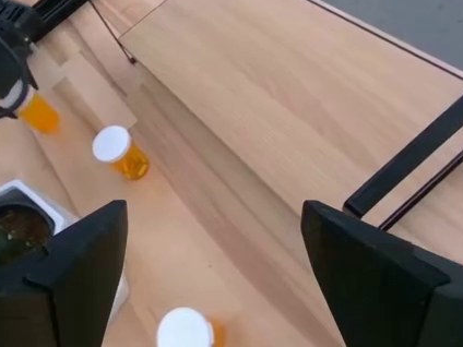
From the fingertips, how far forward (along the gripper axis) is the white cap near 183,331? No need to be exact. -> 12 cm.
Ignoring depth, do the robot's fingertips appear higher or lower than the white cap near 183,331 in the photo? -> Higher.
